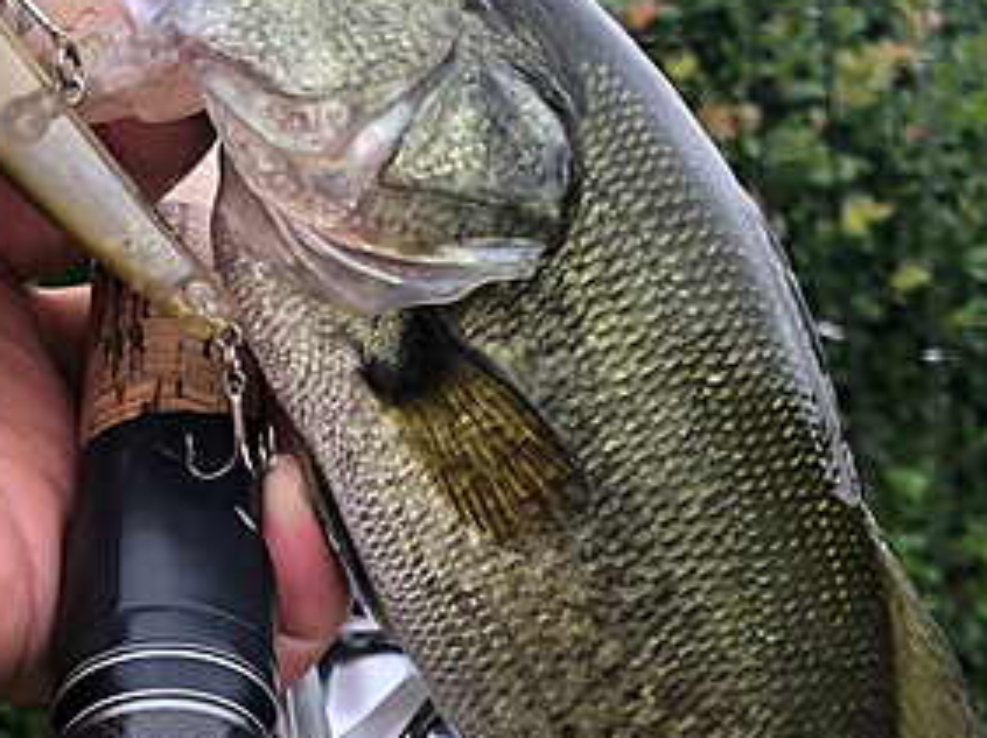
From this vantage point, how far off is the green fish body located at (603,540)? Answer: The scene depth at the green fish body located at (603,540) is 0.239 meters.
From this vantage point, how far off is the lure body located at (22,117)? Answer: The scene depth at the lure body located at (22,117) is 0.202 meters.
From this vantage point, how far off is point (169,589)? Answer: The scene depth at point (169,589) is 0.213 meters.
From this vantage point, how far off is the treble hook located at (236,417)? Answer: The scene depth at the treble hook located at (236,417) is 0.233 meters.
